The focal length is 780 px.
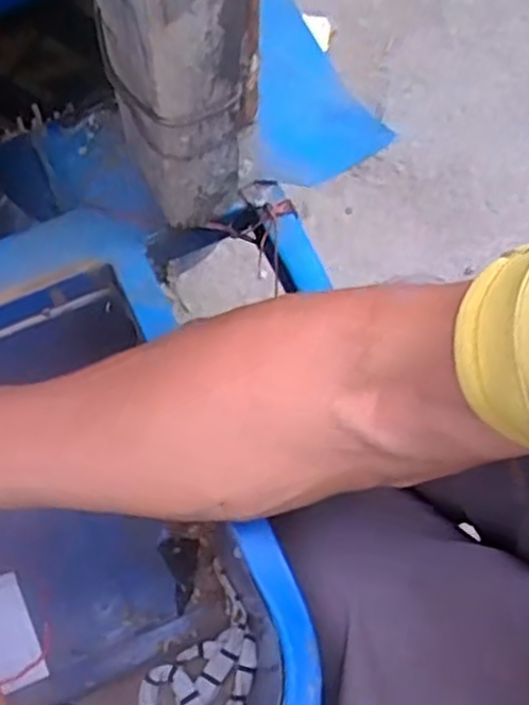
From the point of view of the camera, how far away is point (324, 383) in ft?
1.138

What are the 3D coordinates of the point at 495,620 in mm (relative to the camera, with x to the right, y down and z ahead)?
(125, 147, 424)

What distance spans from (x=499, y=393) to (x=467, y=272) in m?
0.762

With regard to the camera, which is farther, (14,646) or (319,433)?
(14,646)

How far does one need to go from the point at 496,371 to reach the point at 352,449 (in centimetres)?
7.8

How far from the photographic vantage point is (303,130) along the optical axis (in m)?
0.486

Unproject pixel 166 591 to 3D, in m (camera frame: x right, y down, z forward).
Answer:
(-0.083, 0.203, 0.638)

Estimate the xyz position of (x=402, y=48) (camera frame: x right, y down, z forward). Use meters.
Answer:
(0.188, -0.417, 1.176)

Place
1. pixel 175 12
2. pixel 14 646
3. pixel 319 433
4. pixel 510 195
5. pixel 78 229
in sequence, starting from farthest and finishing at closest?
pixel 510 195
pixel 14 646
pixel 78 229
pixel 319 433
pixel 175 12

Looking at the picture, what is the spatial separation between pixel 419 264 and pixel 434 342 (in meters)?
0.722

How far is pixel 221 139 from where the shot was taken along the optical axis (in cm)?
39.1

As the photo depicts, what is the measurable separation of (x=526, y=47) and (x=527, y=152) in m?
0.181

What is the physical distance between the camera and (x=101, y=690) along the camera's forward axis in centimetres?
60.1

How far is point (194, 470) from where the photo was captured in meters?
0.359

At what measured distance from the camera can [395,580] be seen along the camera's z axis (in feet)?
1.380

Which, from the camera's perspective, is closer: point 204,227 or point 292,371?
point 292,371

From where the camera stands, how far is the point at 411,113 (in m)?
1.128

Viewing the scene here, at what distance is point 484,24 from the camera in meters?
1.217

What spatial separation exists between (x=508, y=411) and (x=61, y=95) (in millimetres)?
316

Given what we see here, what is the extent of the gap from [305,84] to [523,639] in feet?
1.125

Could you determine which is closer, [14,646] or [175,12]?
[175,12]

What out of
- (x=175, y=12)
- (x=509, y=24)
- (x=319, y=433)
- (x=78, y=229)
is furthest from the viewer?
(x=509, y=24)

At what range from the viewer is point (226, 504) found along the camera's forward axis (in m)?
0.365
